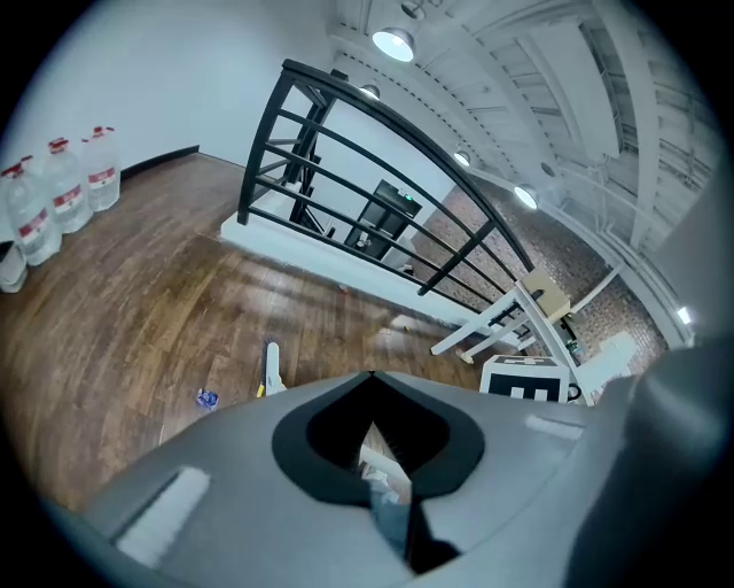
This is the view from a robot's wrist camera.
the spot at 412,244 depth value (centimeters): 690.6
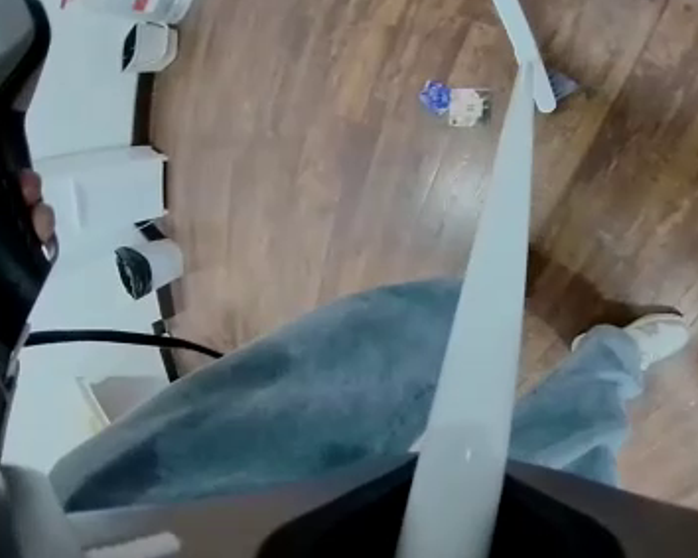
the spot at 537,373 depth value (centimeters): 61.3
